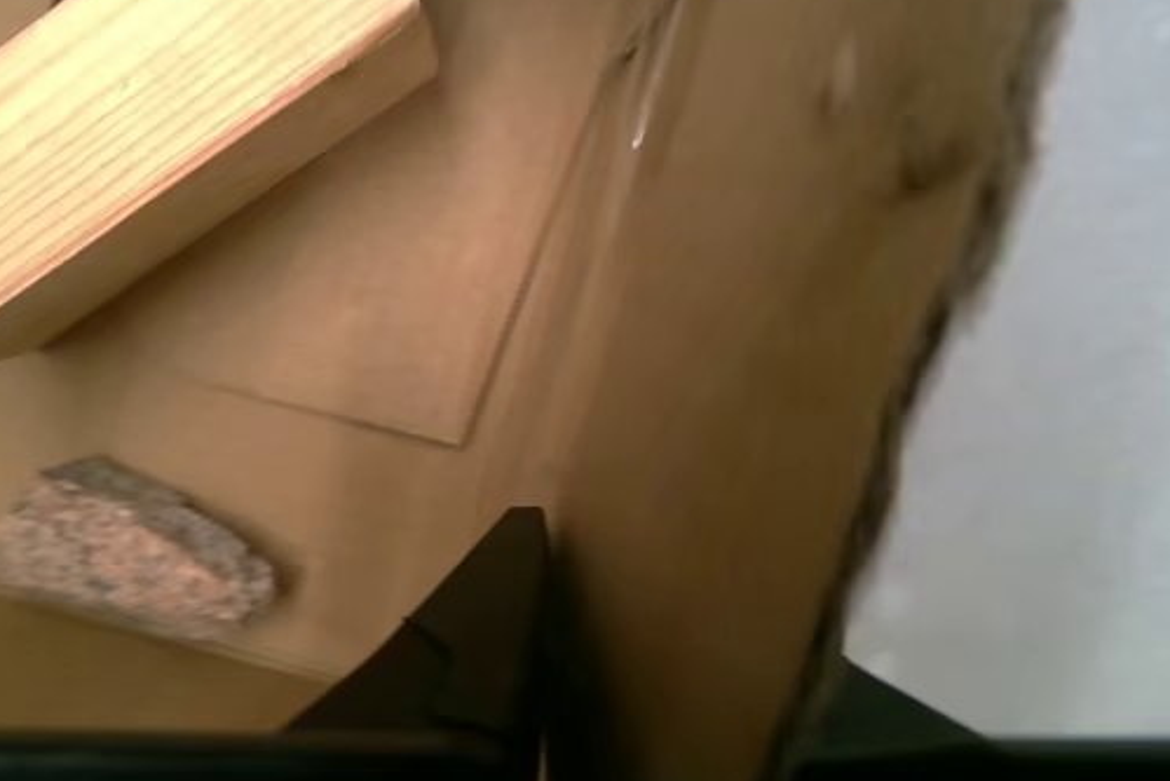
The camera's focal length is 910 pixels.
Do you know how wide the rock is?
3.2 cm

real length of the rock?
6.2 cm

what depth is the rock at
20.7 cm

